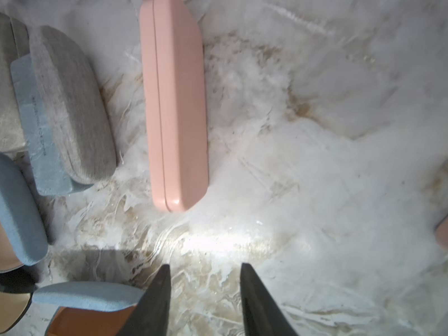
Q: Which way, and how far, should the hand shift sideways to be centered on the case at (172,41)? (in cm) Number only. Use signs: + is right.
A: -2.7
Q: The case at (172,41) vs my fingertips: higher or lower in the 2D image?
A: Higher.
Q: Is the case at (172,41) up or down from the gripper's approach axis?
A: up
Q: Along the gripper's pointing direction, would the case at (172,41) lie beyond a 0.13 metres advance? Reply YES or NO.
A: NO.
